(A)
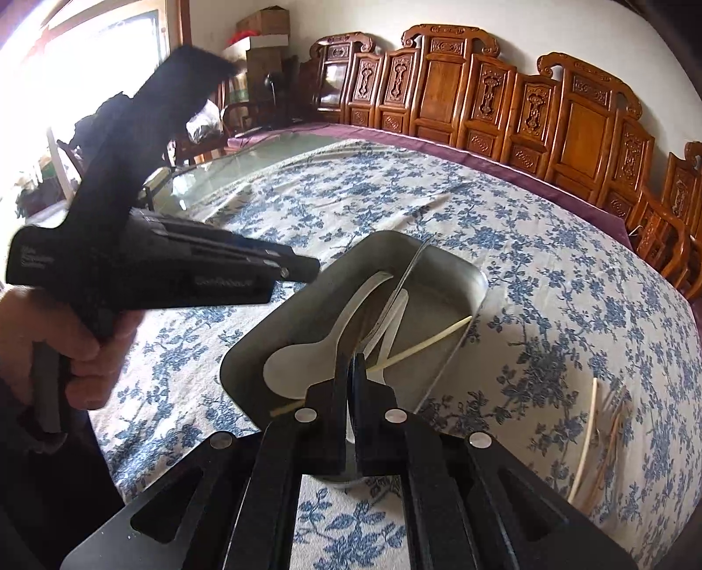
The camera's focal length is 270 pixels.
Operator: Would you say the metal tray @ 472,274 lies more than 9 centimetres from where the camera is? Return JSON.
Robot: {"value": true}
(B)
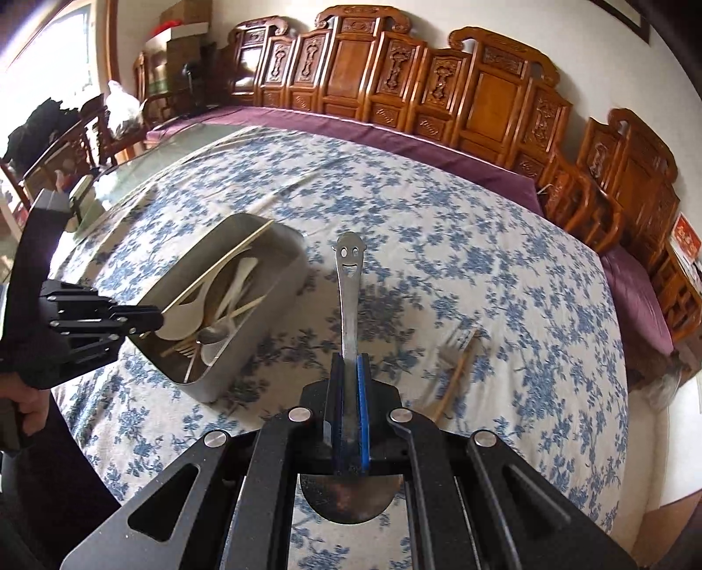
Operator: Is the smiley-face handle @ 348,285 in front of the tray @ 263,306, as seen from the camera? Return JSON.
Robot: {"value": true}
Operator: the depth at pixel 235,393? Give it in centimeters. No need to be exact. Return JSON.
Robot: {"value_cm": 23}
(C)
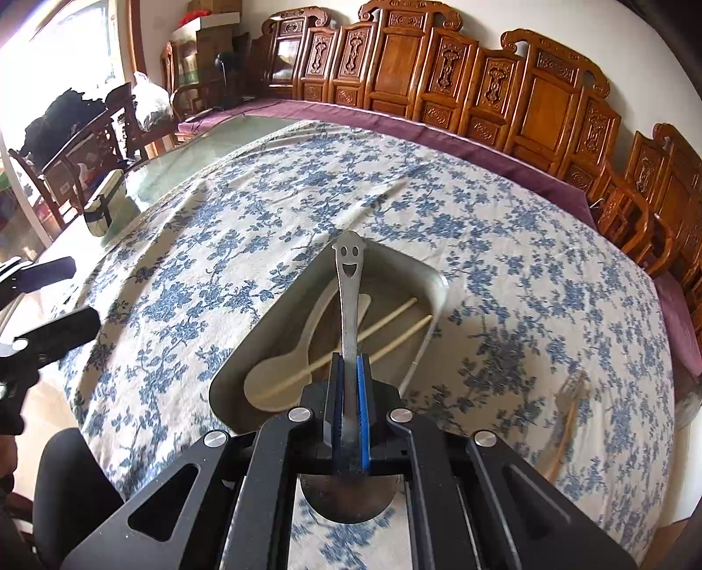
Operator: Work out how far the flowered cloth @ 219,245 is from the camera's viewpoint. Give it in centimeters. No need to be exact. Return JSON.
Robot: {"value_cm": 33}
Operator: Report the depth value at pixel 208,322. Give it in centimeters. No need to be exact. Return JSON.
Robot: {"value_cm": 26}
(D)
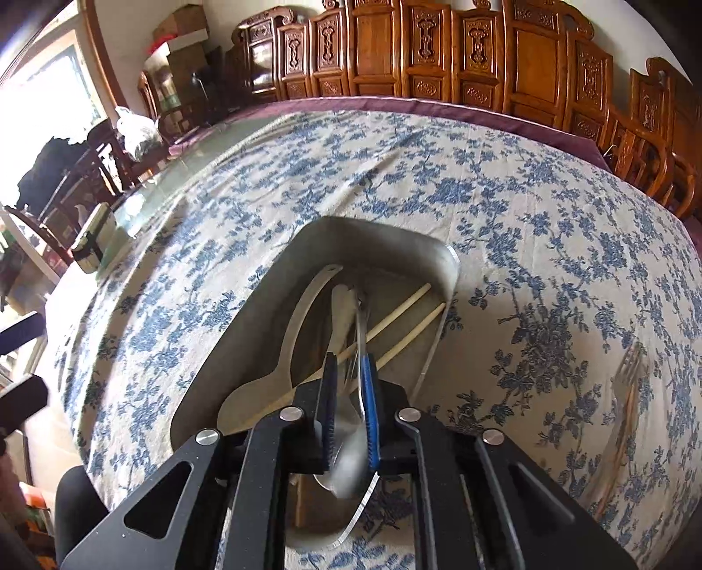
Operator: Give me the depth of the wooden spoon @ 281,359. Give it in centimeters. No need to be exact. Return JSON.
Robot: {"value_cm": 19}
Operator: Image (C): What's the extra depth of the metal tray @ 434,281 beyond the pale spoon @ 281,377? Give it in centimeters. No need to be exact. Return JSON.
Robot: {"value_cm": 3}
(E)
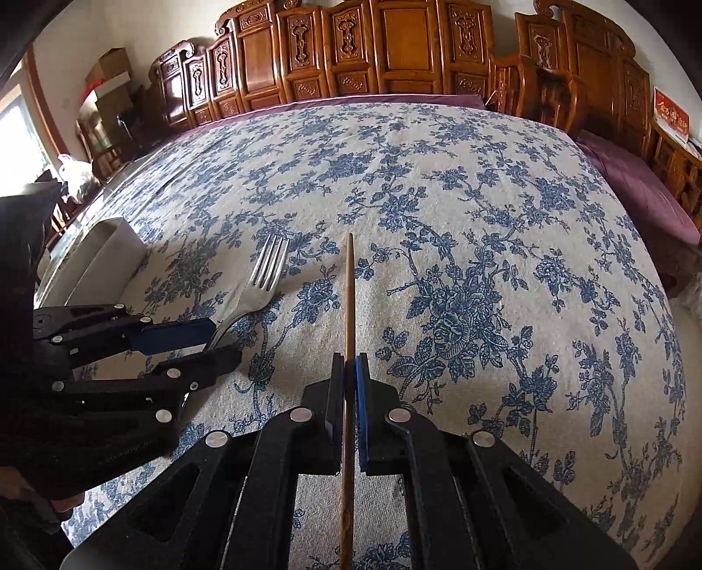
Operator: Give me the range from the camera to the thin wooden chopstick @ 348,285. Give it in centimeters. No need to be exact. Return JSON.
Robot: {"value_cm": 16}
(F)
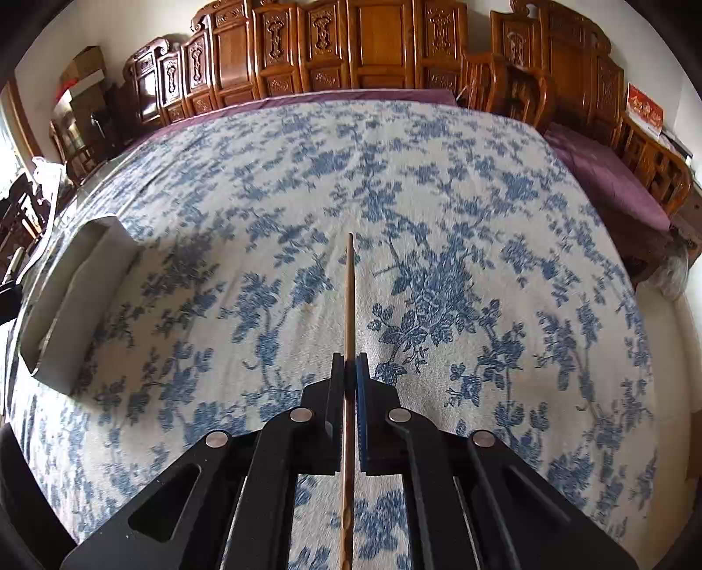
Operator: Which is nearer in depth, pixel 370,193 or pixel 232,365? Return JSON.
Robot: {"value": "pixel 232,365"}
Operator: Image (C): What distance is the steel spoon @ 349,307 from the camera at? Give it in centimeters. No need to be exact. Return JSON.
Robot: {"value_cm": 14}
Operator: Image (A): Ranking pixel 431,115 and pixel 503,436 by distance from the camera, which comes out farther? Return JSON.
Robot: {"value": "pixel 431,115"}
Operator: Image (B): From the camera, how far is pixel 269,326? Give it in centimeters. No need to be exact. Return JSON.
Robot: {"value_cm": 27}
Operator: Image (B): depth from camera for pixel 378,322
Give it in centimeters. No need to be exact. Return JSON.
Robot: {"value_cm": 30}
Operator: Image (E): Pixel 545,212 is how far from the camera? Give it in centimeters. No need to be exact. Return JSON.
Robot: {"value_cm": 19}
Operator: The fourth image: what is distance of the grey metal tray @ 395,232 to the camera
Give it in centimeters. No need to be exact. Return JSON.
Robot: {"value_cm": 19}
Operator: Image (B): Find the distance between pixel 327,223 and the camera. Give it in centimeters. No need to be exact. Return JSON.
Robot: {"value_cm": 39}
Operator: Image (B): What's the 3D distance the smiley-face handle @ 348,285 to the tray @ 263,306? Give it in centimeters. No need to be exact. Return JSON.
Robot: {"value_cm": 12}
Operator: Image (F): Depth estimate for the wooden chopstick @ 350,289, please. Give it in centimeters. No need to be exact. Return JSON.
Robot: {"value_cm": 16}
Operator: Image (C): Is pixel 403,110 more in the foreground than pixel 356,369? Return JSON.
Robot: {"value": false}
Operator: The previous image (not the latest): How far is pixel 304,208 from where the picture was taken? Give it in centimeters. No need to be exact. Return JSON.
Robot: {"value_cm": 24}
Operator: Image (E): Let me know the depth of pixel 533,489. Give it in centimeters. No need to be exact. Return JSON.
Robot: {"value_cm": 4}
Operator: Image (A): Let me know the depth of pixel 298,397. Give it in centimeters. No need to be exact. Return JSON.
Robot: {"value_cm": 18}
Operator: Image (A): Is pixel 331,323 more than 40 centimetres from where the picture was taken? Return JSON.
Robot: {"value": false}
